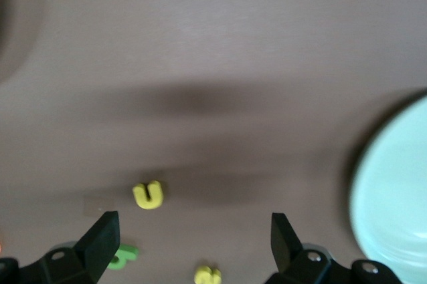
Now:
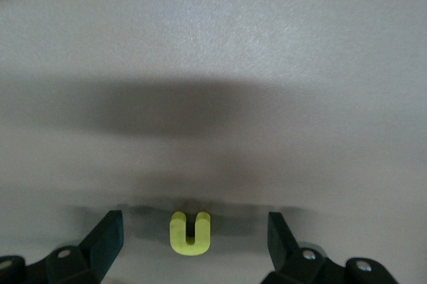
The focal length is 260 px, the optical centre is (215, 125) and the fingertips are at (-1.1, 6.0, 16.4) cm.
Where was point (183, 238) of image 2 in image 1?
[143, 198]
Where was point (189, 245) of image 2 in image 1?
[149, 202]
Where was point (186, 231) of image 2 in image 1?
[145, 193]
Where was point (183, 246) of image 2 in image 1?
[145, 203]
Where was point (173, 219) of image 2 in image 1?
[135, 188]
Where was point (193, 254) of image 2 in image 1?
[153, 208]
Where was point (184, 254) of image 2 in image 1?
[146, 208]
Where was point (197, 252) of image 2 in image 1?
[155, 206]
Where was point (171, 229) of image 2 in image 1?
[135, 194]
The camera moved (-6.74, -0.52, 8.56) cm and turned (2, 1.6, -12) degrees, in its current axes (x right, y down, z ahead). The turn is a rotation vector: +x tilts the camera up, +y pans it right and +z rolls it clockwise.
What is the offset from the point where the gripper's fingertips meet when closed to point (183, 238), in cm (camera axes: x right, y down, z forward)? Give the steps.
Match in image 1: (143, 198)
Lens distortion: small
Without the rotation = (143, 198) rotated by (-2, -1.6, 12) degrees = (120, 191)
Parallax in x = 120 - 183 = -63 px
Pixels from centre = 120 - 215 = -95 px
Depth = (focal length * move right - pixels from centre * move ahead) / parallax = (260 * (-6.74) - (-95) * 8.56) / (-63) = (-1752.4 - (-813.2)) / (-63) = -939.2 / (-63) = 14.9 cm
Right of the camera = (x - centre x) * depth / focal length = (183 - 215) * 14.9 / 260 = -1.8 cm
Down from the camera = (y - centre y) * depth / focal length = (238 - 125) * 14.9 / 260 = 6.5 cm
Offset = (right, down, depth) - fingertips = (-1.8, 6.5, 14.9) - (-1.1, 6.0, 16.4) = (-0.7, 0.5, -1.5) cm
If I closed now, would that point be between the fingertips? yes
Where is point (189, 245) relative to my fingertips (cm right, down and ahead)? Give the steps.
Match in image 1: (149, 202)
Lens distortion: small
Without the rotation = (149, 202) rotated by (-2, -1.6, 12) degrees = (125, 196)
Parallax in x = 125 - 189 = -64 px
Pixels from centre = 125 - 215 = -90 px
Depth = (focal length * move right - pixels from centre * move ahead) / parallax = (260 * (-6.74) - (-90) * 8.56) / (-64) = (-1752.4 - (-770.4)) / (-64) = -982 / (-64) = 15.3 cm
Right of the camera = (x - centre x) * depth / focal length = (189 - 215) * 15.3 / 260 = -1.5 cm
Down from the camera = (y - centre y) * depth / focal length = (245 - 125) * 15.3 / 260 = 7.1 cm
Offset = (right, down, depth) - fingertips = (-1.5, 7.1, 15.3) - (-1.1, 6.0, 16.4) = (-0.4, 1.1, -1.1) cm
If I closed now, would that point be between the fingertips? maybe
